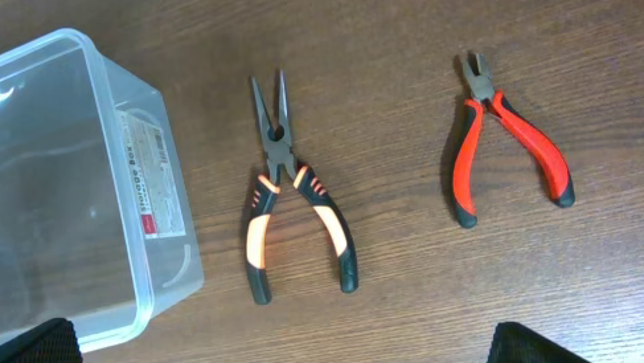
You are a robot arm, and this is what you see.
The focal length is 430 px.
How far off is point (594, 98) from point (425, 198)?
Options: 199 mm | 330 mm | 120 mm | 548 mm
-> 120 mm
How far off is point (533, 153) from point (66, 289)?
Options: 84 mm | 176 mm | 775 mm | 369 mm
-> 369 mm
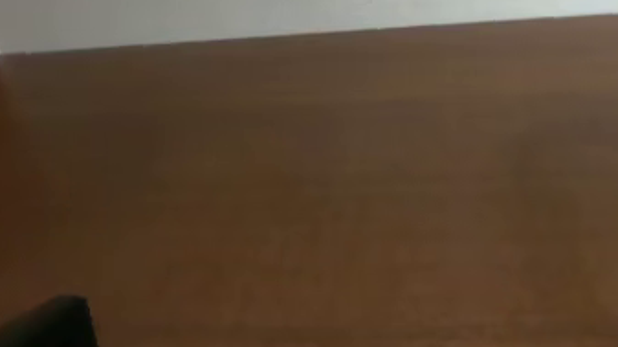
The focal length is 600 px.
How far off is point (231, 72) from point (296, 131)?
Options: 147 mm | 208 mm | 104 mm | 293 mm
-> 147 mm
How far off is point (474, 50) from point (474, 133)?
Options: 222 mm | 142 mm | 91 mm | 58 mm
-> 142 mm
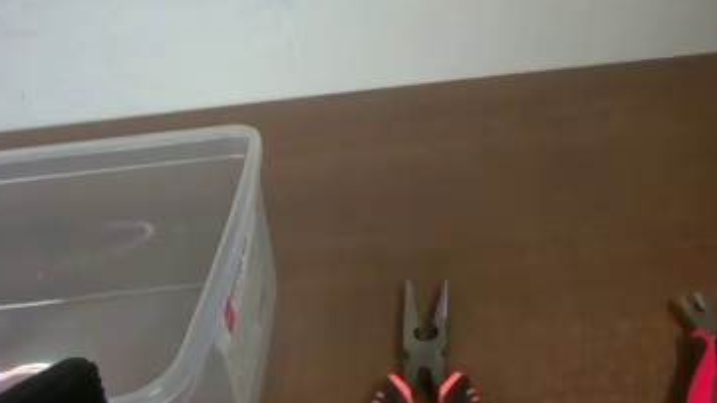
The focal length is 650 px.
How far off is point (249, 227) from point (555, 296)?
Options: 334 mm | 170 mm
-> 170 mm
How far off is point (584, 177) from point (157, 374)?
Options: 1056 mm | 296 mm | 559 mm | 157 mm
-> 296 mm
